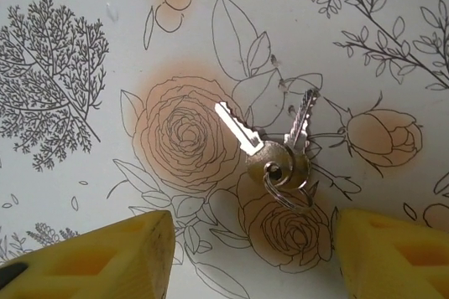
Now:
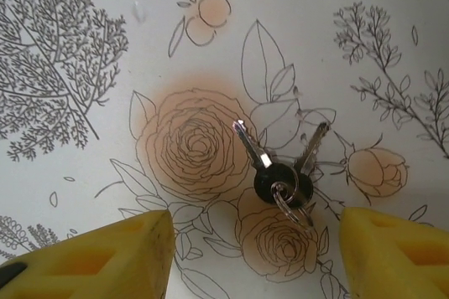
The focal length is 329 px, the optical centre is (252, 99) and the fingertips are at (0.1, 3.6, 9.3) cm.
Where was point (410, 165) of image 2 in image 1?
[424, 124]
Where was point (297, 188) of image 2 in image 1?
[292, 168]
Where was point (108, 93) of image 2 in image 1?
[100, 96]
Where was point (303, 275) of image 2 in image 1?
[319, 264]
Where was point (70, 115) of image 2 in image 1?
[74, 122]
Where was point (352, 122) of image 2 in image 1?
[344, 84]
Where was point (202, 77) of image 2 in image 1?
[179, 63]
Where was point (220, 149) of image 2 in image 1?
[209, 135]
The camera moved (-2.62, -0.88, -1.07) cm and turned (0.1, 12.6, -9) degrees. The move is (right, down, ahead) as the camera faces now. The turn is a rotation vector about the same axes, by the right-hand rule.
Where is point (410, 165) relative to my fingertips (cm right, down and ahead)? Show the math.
In image 1: (424, 124)
Lens distortion: small
Without the rotation = (424, 124) rotated by (-0.1, -12.6, 9) degrees = (335, 142)
Shift in x = 335 - 410 = -75 px
Pixels from centre = 335 - 252 = 83 px
Depth = (focal length * move right - pixels from centre * move ahead) / shift = (329 * (-2.62) - 83 * (-1.07)) / (-75) = (-861.98 - (-88.81)) / (-75) = -773.17 / (-75) = 10.3 cm
Right of the camera = (x - centre x) * depth / focal length = (410 - 252) * 10.3 / 329 = 4.9 cm
Down from the camera = (y - centre y) * depth / focal length = (165 - 99) * 10.3 / 329 = 2.1 cm
From the fingertips = (right, down, depth) - fingertips = (4.9, 2.1, 10.3) - (0.1, 3.6, 9.3) = (4.8, -1.5, 1.0) cm
Would closing now pinch that exact spot? maybe
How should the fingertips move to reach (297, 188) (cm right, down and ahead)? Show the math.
In image 1: (292, 168)
Lens distortion: small
Without the rotation = (292, 168) rotated by (-0.1, -12.6, 9) degrees = (208, 168)
Shift in x = 208 - 297 = -89 px
Pixels from centre = 208 - 252 = -44 px
Depth = (focal length * move right - pixels from centre * move ahead) / shift = (329 * (-2.62) - (-44) * (-1.07)) / (-89) = (-861.98 - 47.08) / (-89) = -909.06 / (-89) = 10.2 cm
Right of the camera = (x - centre x) * depth / focal length = (297 - 252) * 10.2 / 329 = 1.4 cm
Down from the camera = (y - centre y) * depth / focal length = (188 - 99) * 10.2 / 329 = 2.8 cm
From the fingertips = (right, down, depth) - fingertips = (1.4, 2.8, 10.2) - (0.1, 3.6, 9.3) = (1.3, -0.8, 0.9) cm
Would closing now pinch that exact spot? maybe
